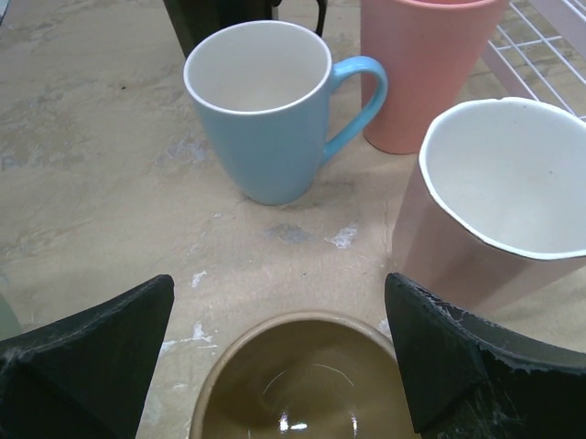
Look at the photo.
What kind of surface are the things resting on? They are on a mottled beige surface with some pale, worn patches.
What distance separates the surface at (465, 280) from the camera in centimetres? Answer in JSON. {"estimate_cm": 15.7}
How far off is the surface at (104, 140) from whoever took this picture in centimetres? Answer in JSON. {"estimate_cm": 31.7}
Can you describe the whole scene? A light blue mug with a white inside stands near several other cups, including pink ones and a brown one that sits between two dark gripper fingers. They are on a worn beige surface. Part of a white wire rack shows at the top right, and a dark object is behind the blue mug.
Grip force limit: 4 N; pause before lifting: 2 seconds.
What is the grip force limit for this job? The grip force limit is 4 N.
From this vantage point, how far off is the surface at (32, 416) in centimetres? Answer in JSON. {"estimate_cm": 6.9}
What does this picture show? It shows a group of cups and mugs in different colours, seen from above with dark gripper fingers at the lower edge.
